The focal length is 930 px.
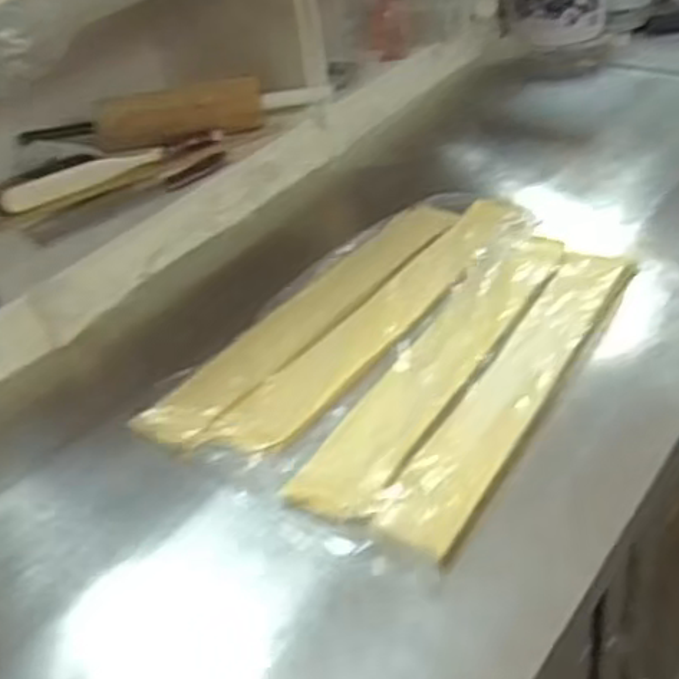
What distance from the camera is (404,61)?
1.817m

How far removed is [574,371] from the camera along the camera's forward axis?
1067 millimetres

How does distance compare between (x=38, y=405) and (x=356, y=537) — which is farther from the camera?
(x=38, y=405)

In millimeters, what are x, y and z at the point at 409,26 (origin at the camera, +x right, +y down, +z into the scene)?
(137, -608, 1788)

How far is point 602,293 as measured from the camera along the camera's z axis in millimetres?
1184

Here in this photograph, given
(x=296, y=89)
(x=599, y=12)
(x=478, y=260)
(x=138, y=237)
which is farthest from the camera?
(x=599, y=12)

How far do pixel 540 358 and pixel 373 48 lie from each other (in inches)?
36.24

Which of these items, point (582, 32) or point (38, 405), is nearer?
point (38, 405)

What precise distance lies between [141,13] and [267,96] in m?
0.296

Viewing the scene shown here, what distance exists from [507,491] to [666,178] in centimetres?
73.8

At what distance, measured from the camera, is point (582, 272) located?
4.005ft

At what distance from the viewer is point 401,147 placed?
175.8cm

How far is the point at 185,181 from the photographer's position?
1556 millimetres

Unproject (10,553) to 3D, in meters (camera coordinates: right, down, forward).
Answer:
(-0.340, 0.222, 0.979)

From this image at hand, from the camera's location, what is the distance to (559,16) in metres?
1.906

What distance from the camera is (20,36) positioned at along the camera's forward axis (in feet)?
3.386

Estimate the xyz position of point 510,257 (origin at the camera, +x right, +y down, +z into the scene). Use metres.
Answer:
(0.236, -0.113, 1.268)

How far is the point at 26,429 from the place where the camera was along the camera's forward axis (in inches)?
45.14

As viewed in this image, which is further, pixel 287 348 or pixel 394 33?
pixel 394 33

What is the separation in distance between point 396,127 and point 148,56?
1.587 feet

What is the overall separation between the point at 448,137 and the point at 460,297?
730 mm

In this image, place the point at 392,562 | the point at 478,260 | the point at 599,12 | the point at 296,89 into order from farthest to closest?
1. the point at 599,12
2. the point at 296,89
3. the point at 478,260
4. the point at 392,562

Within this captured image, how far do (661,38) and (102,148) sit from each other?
121.5 cm
